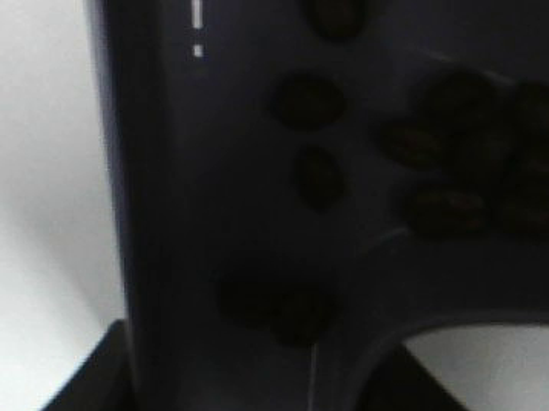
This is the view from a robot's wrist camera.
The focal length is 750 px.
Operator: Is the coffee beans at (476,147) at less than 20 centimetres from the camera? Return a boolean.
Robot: true
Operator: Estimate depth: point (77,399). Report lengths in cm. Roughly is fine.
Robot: I'd say 9 centimetres.
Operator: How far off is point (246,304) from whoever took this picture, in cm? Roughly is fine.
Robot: The camera is 13 centimetres from point (246,304).
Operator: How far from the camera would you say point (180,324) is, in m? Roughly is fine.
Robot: I'd say 0.13 metres.
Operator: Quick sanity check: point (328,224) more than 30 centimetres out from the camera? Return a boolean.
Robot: false
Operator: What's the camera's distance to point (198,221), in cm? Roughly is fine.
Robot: Roughly 12 centimetres.
